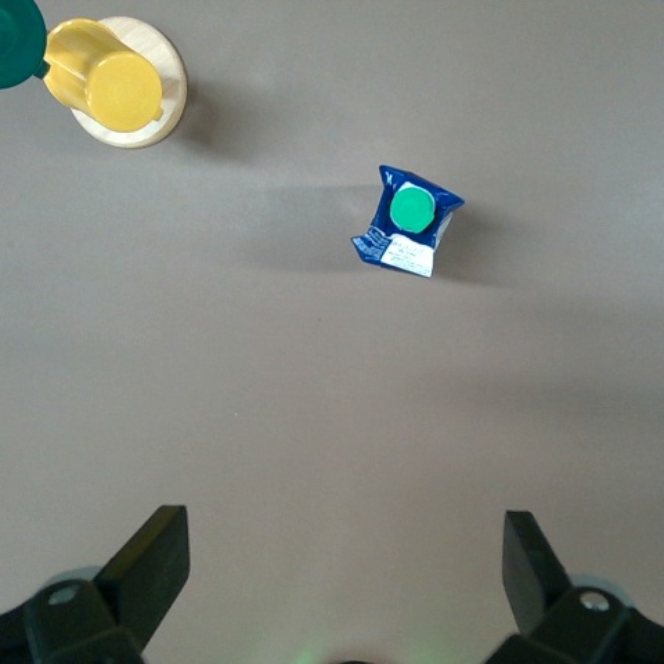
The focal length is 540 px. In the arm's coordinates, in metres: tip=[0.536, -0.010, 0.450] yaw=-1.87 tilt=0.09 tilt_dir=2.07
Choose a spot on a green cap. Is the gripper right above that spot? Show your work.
Green cap: pixel (411, 210)
Spot straight below the gripper: (398, 330)
Gap right in the picture ≈ 0.018 m
Gap up in the picture ≈ 0.118 m
Picture right, in the arm's axes = (cos(yaw), sin(yaw)) = (cos(-1.87), sin(-1.87)) = (-0.295, -0.956)
Picture up, in the arm's axes = (-sin(yaw), cos(yaw)) = (0.956, -0.295)
Move = gap right × picture right + gap up × picture up = 0.018 × (-0.295, -0.956) + 0.118 × (0.956, -0.295) = (0.107, -0.052) m
New position = tip + move = (0.536, -0.010) + (0.107, -0.052) = (0.643, -0.062) m
Length of the move = √(0.107² + (-0.052)²) = 0.119 m
Lined up (within 0.02 m)? 0.119 ≥ 0.02, so no
